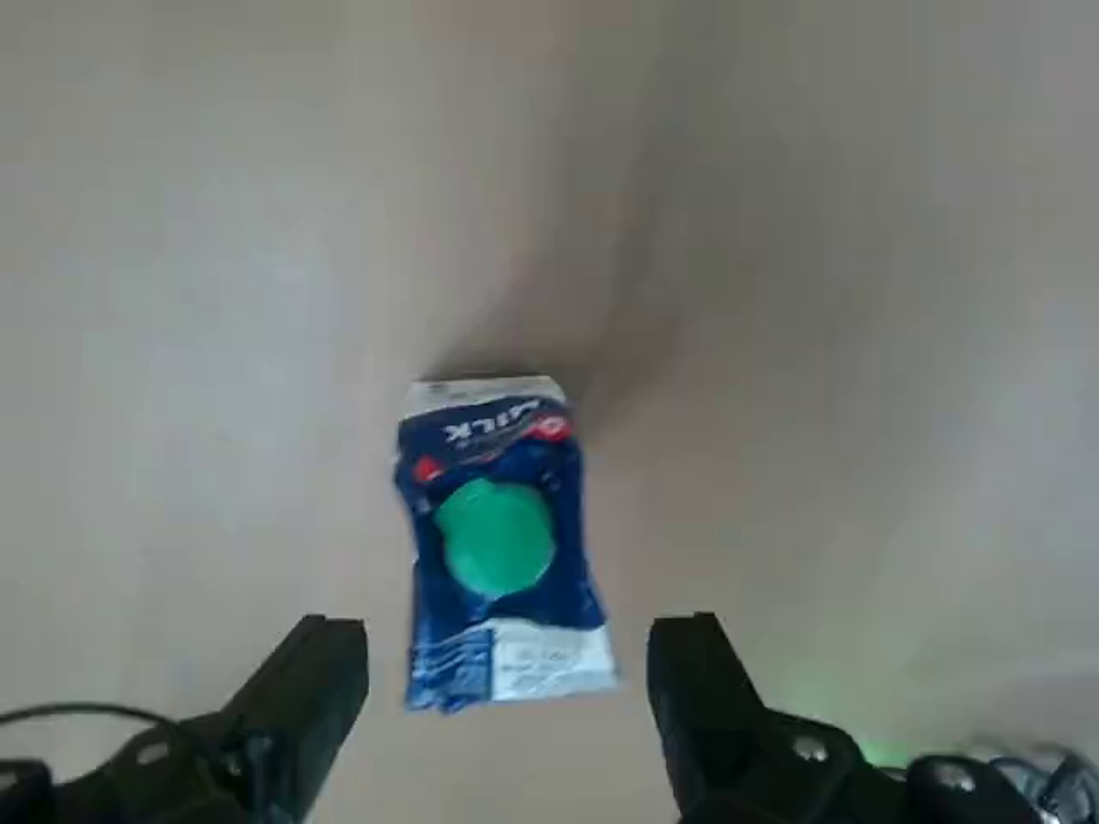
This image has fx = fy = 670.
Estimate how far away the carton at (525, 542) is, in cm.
19.9
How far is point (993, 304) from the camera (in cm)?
40.1
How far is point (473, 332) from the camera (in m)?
0.37
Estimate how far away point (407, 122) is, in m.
0.34
